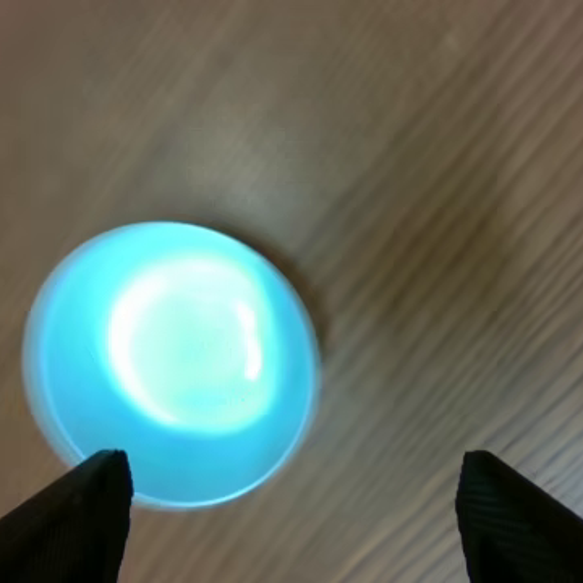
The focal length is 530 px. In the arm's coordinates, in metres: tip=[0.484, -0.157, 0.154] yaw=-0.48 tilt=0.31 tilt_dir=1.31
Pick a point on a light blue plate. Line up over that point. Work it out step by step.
Light blue plate: at (172, 348)
Spot straight below the gripper: (310, 320)
Error right in the image ≈ -0.068 m
Error up in the image ≈ -0.015 m
Image right, in the arm's axes = (cos(yaw), sin(yaw)) = (cos(-0.48), sin(-0.48)) = (0.887, -0.462)
Image up, in the arm's axes = (-sin(yaw), cos(yaw)) = (0.462, 0.887)
Move = error right * image right + error up * image up = -0.068 * (0.887, -0.462) + (-0.015) * (0.462, 0.887) = (-0.067, 0.018) m
Target = tip + move = (0.484, -0.157) + (-0.067, 0.018) = (0.417, -0.139) m
Distance to move = sqrt((-0.067)^2 + 0.018^2) = 0.069 m
Already lined up (within 0.02 m)? 0.069 >= 0.02, so no
